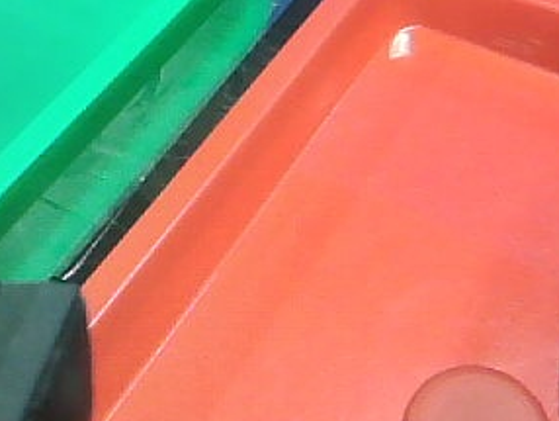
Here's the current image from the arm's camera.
### Guess how far the spot at pixel (65, 312) is from the lens. Answer in mm. A rough figure will do. Return JSON.
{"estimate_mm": 107}

### What's the 3D distance the spot at pixel (528, 161) to the spot at pixel (380, 251) in mm? A rough figure will do. Return JSON.
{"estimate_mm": 75}

### What is the depth value of the spot at pixel (223, 400) in mm? A rough figure will do. Return JSON.
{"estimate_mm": 344}

### 900 mm — is the spot at pixel (389, 202) closer than that to the camera? Return JSON.
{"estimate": true}

